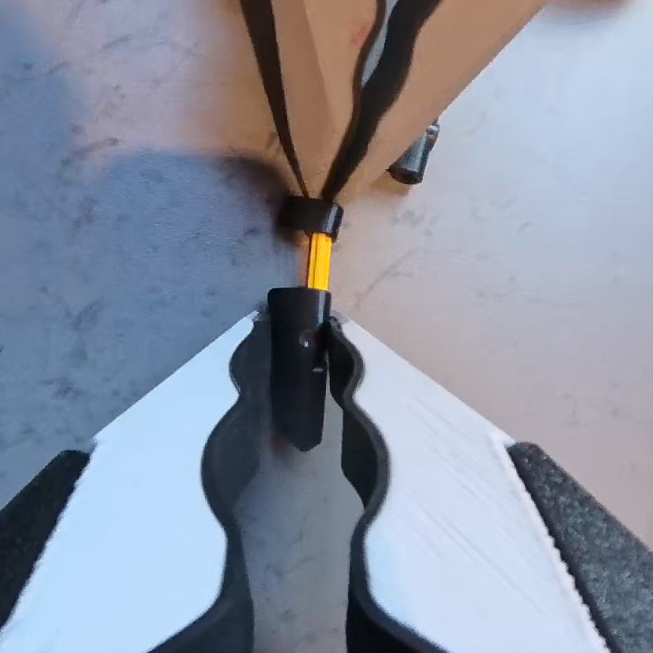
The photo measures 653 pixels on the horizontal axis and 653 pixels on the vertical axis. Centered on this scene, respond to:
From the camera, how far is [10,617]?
0.216ft

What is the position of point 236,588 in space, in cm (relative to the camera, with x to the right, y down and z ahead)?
(-1.1, 3.1, 7.1)

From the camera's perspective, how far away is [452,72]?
0.133m

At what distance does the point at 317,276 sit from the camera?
0.152m

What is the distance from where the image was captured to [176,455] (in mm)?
92

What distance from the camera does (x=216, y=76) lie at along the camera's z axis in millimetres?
162

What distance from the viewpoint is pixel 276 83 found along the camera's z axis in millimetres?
165

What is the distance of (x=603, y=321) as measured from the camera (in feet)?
0.570

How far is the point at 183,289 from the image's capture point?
152mm

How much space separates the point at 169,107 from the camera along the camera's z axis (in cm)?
15.9
